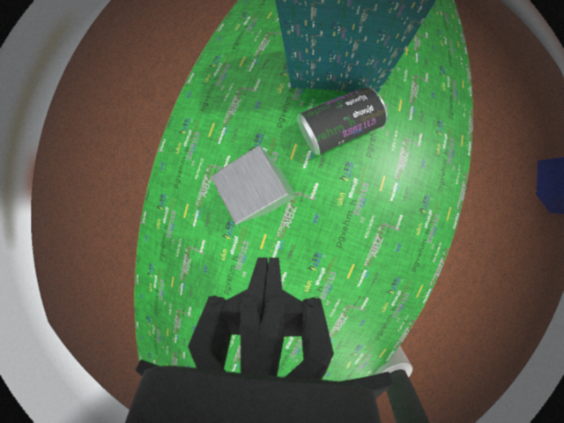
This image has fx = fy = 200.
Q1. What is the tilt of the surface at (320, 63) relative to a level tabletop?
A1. About 90°.

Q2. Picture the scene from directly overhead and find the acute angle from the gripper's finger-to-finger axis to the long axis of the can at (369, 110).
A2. About 25°.

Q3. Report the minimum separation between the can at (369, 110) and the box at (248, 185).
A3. About 55 mm.

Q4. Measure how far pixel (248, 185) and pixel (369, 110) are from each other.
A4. About 197 mm.

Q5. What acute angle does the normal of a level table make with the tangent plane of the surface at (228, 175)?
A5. About 90°.

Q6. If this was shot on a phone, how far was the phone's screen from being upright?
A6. About 83°.

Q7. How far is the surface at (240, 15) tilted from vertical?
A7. About 90°.

